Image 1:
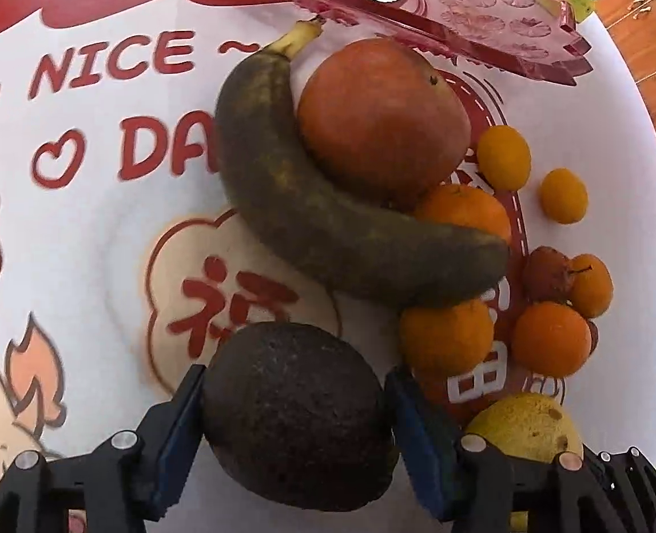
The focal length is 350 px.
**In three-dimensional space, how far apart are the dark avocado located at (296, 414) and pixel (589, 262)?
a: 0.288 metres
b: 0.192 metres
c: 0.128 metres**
b: 0.192 metres

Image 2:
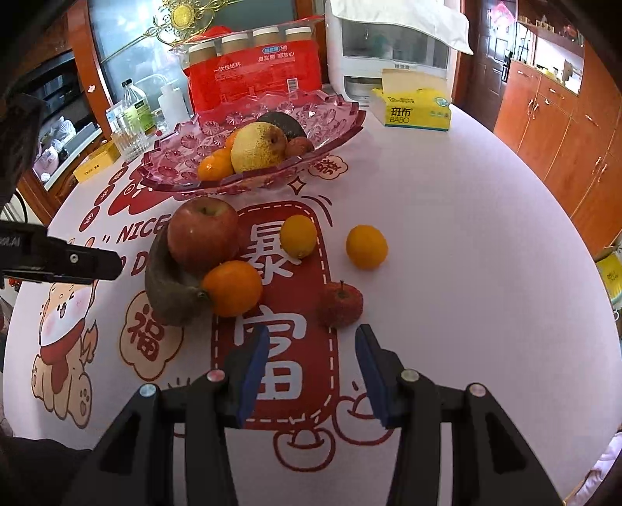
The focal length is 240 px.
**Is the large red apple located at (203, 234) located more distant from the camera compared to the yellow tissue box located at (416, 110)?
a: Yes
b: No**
b: No

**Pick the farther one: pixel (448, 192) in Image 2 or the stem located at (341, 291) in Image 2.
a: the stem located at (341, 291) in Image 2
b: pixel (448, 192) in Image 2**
b: pixel (448, 192) in Image 2

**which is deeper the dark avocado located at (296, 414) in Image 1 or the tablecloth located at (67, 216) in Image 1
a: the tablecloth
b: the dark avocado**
a: the tablecloth

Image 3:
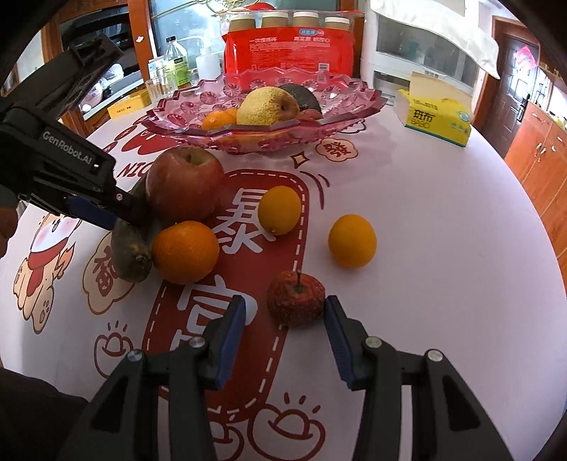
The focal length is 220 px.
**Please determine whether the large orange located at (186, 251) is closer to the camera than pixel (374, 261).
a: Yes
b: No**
a: Yes

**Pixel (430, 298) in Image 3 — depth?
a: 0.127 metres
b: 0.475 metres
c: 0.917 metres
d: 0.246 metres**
a: 0.127 metres

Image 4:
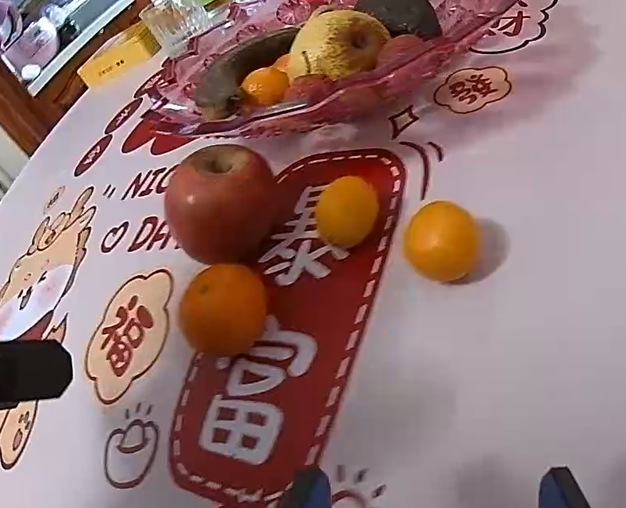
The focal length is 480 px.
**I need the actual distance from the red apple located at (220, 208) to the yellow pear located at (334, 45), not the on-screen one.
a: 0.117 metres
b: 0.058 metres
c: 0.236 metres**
a: 0.117 metres

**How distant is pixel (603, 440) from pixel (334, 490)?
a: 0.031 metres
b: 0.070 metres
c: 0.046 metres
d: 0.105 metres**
d: 0.105 metres

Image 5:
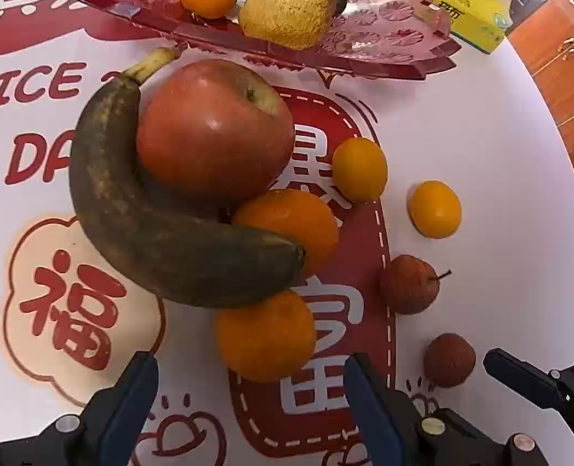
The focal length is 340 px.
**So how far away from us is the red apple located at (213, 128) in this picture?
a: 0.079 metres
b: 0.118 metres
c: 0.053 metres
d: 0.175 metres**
b: 0.118 metres

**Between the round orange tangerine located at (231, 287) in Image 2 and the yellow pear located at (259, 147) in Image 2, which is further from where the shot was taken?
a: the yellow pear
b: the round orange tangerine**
a: the yellow pear

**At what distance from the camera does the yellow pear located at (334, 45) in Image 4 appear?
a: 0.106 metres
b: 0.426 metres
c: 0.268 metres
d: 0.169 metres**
c: 0.268 metres

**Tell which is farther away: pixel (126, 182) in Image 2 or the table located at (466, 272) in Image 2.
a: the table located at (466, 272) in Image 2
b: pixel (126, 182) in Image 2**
b: pixel (126, 182) in Image 2

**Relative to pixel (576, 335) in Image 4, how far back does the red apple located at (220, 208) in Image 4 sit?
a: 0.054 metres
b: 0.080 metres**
b: 0.080 metres

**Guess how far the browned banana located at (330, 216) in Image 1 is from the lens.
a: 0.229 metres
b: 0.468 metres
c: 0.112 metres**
c: 0.112 metres

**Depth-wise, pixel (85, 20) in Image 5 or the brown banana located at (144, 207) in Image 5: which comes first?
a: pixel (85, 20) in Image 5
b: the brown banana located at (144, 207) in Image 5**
b: the brown banana located at (144, 207) in Image 5

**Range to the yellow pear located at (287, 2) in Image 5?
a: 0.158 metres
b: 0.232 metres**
a: 0.158 metres

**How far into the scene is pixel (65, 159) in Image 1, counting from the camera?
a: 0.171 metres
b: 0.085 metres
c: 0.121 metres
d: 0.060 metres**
c: 0.121 metres

